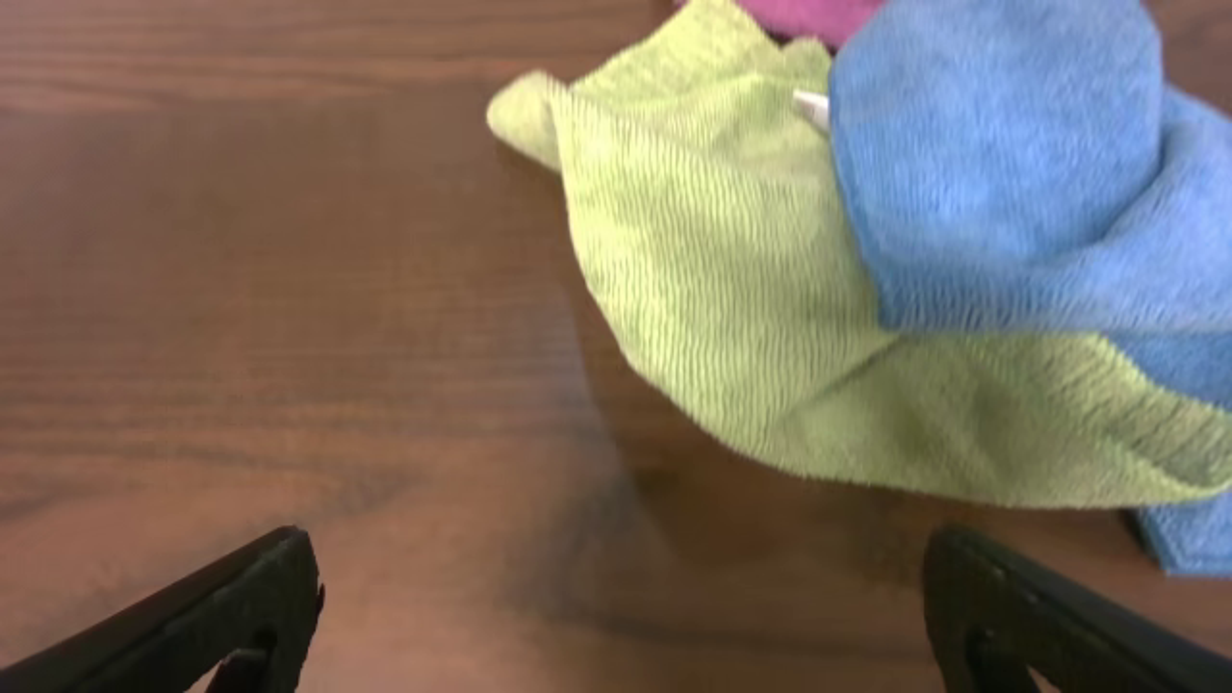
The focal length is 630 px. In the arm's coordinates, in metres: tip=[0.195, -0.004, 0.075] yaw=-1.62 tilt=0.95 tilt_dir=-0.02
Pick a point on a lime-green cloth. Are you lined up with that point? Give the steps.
Lime-green cloth: pixel (1003, 420)
Spot straight below the gripper: (626, 630)
Offset right in the image ≈ 0.102 m
Offset up in the image ≈ 0.048 m
Image right, in the arm's axes = (cos(yaw), sin(yaw)) = (cos(-1.62), sin(-1.62)) = (-0.049, -0.999)
Image up, in the arm's axes = (-sin(yaw), cos(yaw)) = (0.999, -0.049)
Move = offset right · image right + offset up · image up = 0.102 · (-0.049, -0.999) + 0.048 · (0.999, -0.049) = (0.043, -0.104) m
Target = tip + move = (0.195, -0.004) + (0.043, -0.104) = (0.238, -0.108) m
Distance to move = √(0.043² + (-0.104)²) = 0.113 m
Lined up (within 0.02 m)? 0.113 ≥ 0.02, so no
